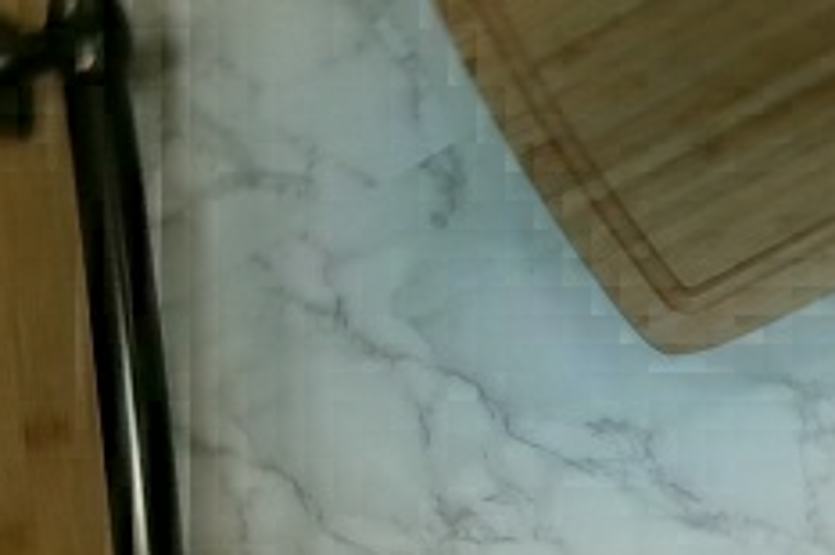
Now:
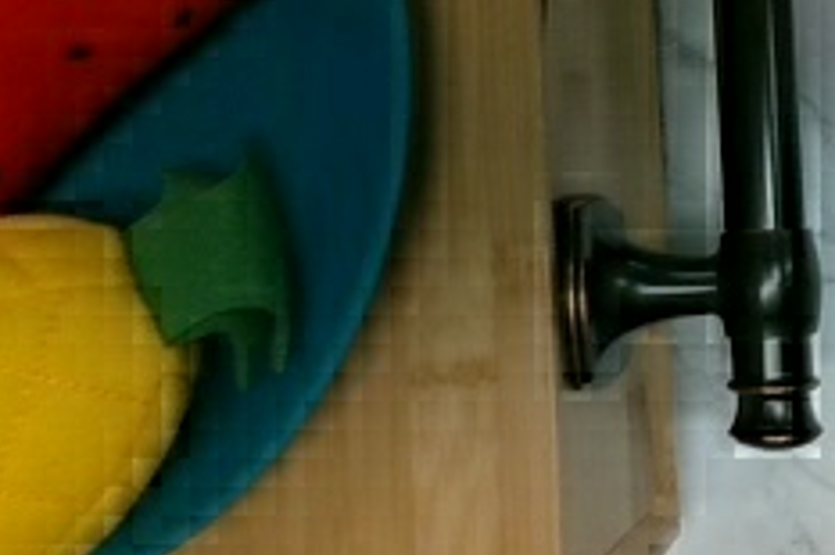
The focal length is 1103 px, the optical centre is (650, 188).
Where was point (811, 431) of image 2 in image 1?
out of view
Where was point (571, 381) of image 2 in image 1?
out of view
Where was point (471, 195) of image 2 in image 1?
out of view
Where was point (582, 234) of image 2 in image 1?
out of view
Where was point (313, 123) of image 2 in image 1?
out of view
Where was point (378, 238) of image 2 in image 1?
out of view
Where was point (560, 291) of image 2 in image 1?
out of view
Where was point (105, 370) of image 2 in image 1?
out of view
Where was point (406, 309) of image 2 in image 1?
out of view
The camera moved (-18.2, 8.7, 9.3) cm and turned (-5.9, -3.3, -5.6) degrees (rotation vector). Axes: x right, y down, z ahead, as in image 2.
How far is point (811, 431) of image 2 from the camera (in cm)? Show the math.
Same point in image 1: out of view, so can't triangulate
Depth by eye ~ 28.9 cm
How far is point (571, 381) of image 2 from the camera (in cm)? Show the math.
Same point in image 1: out of view, so can't triangulate
Depth by eye ~ 28.1 cm
